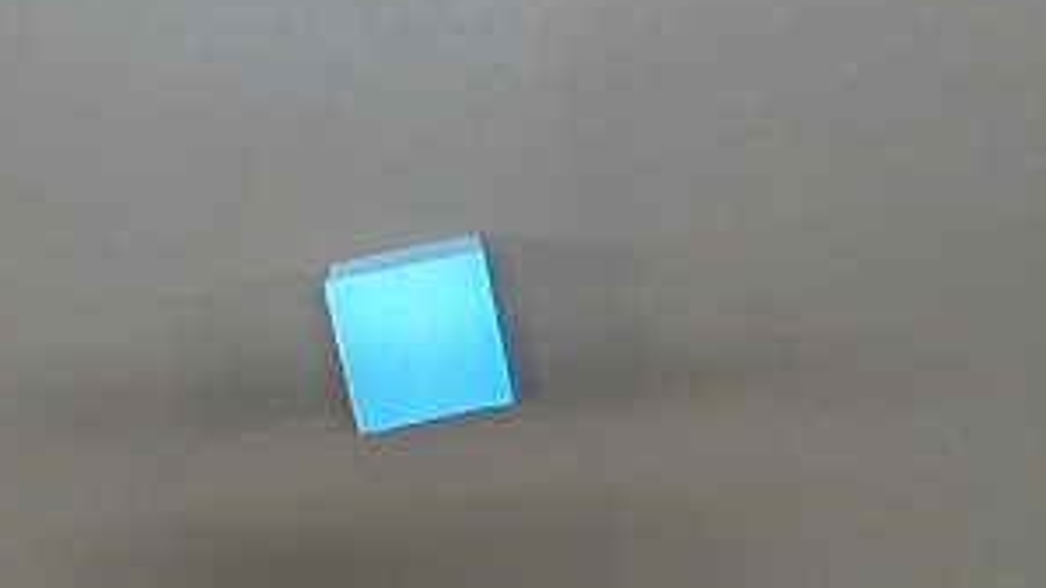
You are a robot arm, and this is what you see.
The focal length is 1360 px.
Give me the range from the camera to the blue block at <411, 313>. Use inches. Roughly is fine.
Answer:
Approximately 21 inches.
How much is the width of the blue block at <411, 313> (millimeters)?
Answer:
Approximately 64 millimeters.
